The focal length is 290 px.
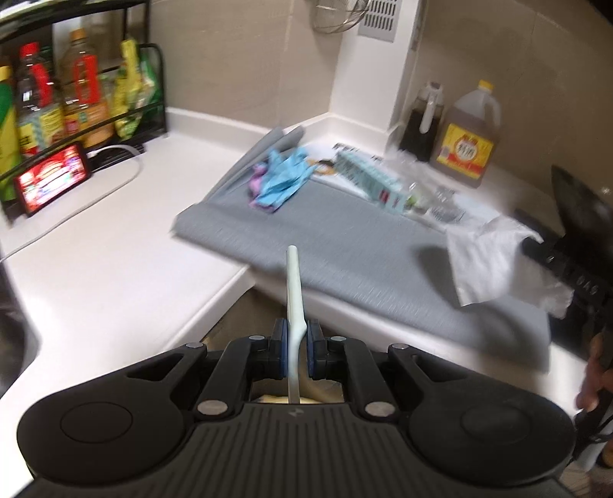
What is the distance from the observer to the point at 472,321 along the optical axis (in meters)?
0.274

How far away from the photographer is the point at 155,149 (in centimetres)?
51.3

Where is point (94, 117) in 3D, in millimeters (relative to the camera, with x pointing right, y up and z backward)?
(-385, 261, -383)

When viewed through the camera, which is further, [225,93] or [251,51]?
[225,93]

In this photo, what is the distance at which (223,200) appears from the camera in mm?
373

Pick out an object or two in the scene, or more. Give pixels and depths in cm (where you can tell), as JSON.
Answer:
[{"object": "grey mat", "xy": [344, 245], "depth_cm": 34.8}, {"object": "white counter", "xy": [99, 245], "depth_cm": 30.5}, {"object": "pale straw", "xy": [293, 275]}, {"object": "lit phone", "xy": [54, 178]}]

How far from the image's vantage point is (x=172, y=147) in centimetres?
52.1

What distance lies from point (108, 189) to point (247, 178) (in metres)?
0.247

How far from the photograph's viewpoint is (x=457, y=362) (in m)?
0.251

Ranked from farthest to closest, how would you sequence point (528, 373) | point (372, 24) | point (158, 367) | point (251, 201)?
point (372, 24), point (251, 201), point (528, 373), point (158, 367)

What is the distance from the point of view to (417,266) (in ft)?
1.118

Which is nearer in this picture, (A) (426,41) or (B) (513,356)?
(B) (513,356)

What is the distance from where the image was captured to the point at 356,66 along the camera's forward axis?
51.6 cm

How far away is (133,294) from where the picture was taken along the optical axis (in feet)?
0.867

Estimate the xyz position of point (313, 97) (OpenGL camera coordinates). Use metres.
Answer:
(0.029, 0.328, -0.522)

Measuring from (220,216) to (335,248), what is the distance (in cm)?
14.2

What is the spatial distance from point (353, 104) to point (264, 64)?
261mm

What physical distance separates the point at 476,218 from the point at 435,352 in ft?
1.005
